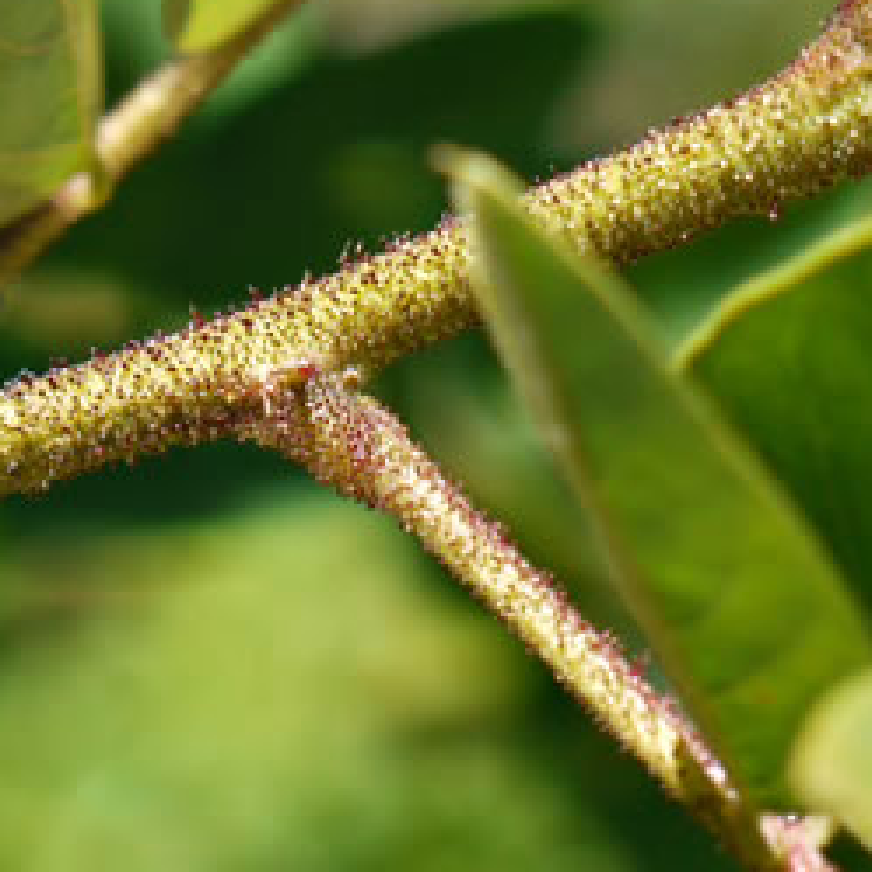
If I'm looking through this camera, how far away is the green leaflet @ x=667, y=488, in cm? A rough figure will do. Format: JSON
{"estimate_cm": 14}
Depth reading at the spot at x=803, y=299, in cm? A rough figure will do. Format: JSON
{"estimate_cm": 16}
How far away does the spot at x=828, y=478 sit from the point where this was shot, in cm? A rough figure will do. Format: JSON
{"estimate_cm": 16}
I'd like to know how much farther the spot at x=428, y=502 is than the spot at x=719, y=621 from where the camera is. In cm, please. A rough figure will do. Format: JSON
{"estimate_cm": 3}
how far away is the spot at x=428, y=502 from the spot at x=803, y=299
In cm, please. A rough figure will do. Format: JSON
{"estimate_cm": 3}
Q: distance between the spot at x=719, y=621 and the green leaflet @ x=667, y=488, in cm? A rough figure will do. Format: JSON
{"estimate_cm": 1}
